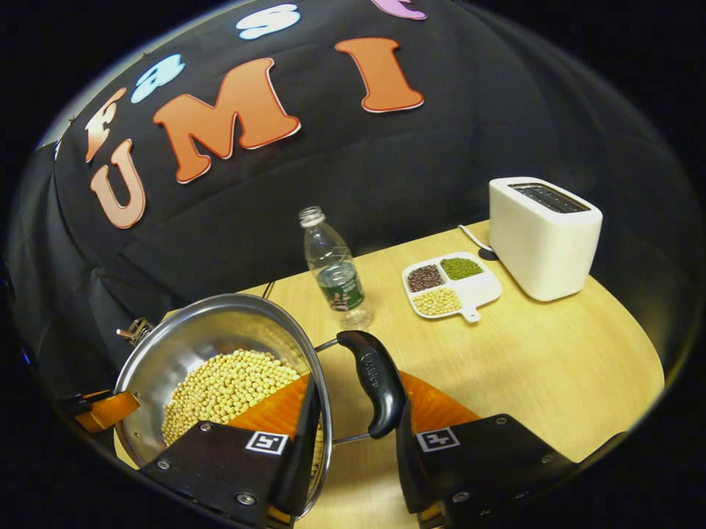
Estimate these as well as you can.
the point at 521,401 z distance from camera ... 18 cm
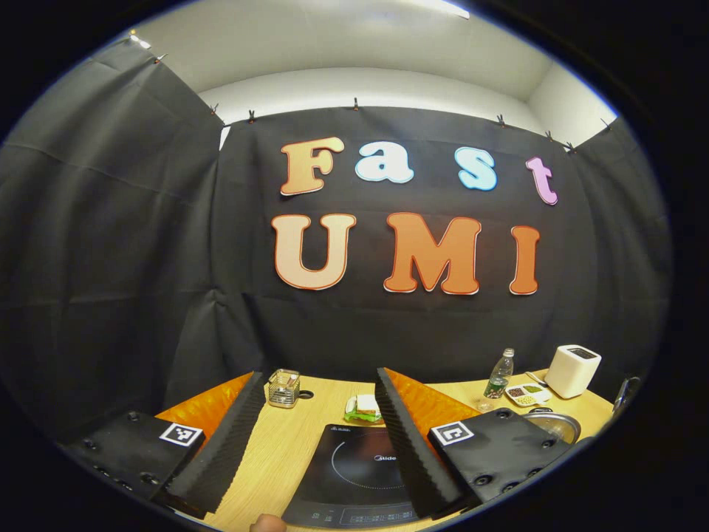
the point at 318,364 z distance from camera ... 84 cm
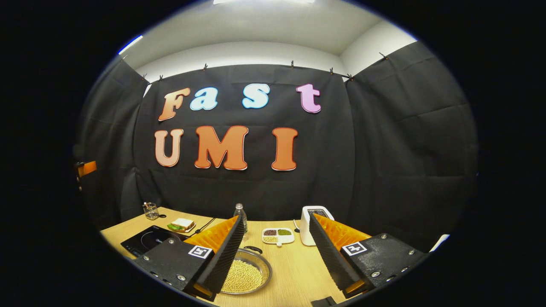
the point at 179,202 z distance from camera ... 75 cm
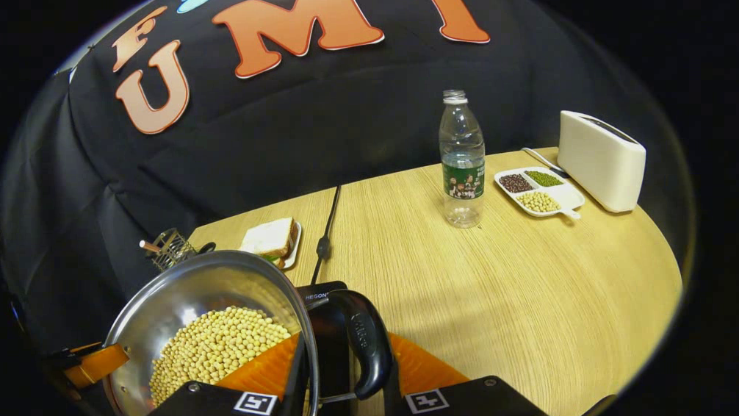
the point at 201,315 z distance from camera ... 19 cm
